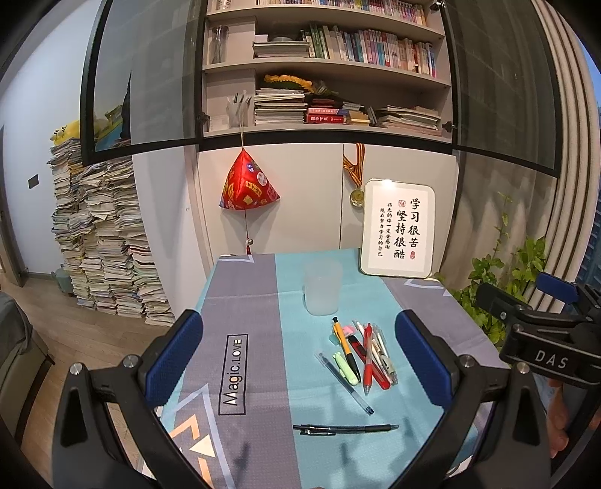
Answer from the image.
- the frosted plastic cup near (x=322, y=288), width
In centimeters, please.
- 7.0 centimeters.
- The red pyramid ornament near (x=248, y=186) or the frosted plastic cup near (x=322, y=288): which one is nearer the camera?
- The frosted plastic cup.
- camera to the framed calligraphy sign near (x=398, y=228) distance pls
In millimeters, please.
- 539 millimeters.
